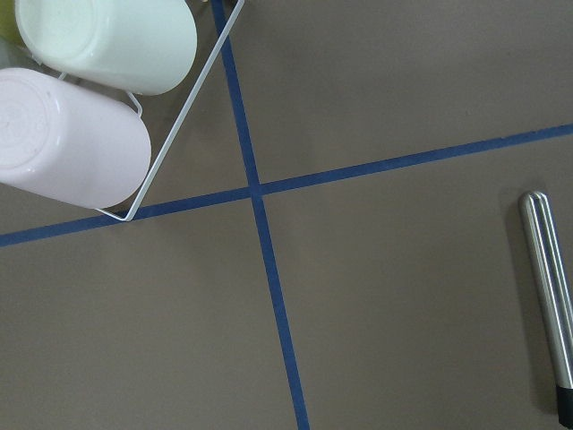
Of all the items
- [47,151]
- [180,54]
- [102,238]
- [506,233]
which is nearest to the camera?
[47,151]

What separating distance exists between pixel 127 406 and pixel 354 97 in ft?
1.092

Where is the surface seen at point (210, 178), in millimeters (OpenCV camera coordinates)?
(-67, -34, 364)

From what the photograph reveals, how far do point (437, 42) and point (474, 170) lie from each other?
4.85 inches

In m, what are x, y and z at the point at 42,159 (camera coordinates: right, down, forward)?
(-0.116, -0.028, 0.197)

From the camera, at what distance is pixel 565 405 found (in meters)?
0.366

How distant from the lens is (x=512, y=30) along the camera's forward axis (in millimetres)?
389

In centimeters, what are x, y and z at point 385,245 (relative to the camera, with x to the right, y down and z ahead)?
(8.8, 2.5, 37.3)

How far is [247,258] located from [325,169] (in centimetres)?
10.5

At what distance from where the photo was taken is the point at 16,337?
0.347 meters

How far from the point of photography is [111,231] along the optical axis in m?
0.356

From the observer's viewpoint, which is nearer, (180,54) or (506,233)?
(180,54)

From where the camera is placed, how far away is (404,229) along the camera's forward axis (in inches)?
14.74

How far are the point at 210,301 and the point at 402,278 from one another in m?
0.170

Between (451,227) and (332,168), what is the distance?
0.121 m

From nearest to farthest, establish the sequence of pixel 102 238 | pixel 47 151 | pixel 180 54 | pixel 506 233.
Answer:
pixel 47 151 < pixel 180 54 < pixel 102 238 < pixel 506 233

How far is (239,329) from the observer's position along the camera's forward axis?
361 mm

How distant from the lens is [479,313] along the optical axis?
0.376 meters

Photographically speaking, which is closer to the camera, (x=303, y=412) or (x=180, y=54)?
(x=180, y=54)

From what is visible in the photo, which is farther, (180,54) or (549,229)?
(549,229)

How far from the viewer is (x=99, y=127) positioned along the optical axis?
0.734 ft

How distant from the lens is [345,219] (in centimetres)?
37.1

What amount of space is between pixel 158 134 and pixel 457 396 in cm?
35.2
